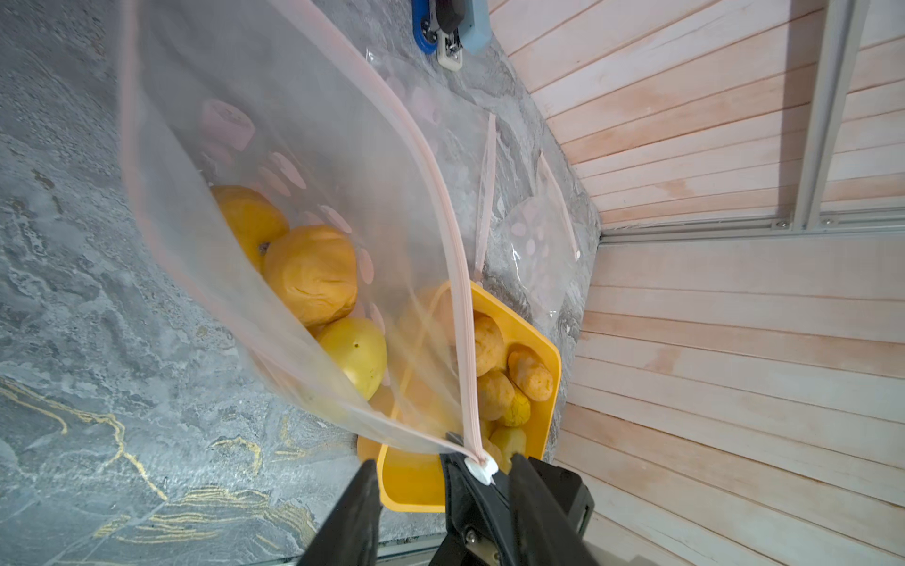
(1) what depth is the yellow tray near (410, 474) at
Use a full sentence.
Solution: The yellow tray near (410, 474) is at a depth of 379 mm.
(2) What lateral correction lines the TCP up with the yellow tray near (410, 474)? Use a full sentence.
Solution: The sideways correction needed to align the end effector with the yellow tray near (410, 474) is 40 mm left.
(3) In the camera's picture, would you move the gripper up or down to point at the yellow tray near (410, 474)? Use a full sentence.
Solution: In the wrist camera frame, the gripper points at the yellow tray near (410, 474) by going down.
